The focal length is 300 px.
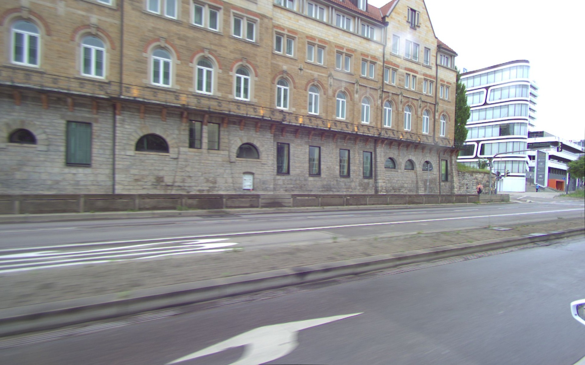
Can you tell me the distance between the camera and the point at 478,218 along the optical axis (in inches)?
564

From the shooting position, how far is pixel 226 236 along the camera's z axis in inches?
338

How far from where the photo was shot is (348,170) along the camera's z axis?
1025 inches

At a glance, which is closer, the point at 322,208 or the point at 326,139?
the point at 322,208

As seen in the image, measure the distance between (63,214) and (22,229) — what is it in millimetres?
3576

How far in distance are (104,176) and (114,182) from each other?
0.78 meters

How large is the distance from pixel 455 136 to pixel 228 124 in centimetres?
3308

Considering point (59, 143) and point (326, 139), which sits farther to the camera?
point (326, 139)

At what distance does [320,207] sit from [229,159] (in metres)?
6.68

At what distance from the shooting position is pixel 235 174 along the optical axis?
66.0ft

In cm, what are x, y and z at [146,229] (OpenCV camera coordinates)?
(-476, 139, 963)

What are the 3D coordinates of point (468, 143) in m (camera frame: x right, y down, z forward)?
(37.40, -8.54, 64.71)

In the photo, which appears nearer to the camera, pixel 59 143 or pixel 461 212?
pixel 59 143

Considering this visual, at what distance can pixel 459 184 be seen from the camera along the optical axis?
3515 centimetres

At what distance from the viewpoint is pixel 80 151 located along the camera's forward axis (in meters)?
16.4

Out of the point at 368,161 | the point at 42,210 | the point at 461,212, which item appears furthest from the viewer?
the point at 368,161

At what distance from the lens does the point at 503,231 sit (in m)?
9.14

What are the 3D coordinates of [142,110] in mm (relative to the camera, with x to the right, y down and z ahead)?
(-8787, -4112, 17345)

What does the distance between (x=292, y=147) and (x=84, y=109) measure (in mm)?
13211

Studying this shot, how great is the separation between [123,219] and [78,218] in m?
2.55

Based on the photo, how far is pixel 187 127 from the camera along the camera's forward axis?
1882 centimetres

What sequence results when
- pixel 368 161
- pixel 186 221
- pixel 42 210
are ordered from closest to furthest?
pixel 186 221 < pixel 42 210 < pixel 368 161

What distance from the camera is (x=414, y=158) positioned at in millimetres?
30533
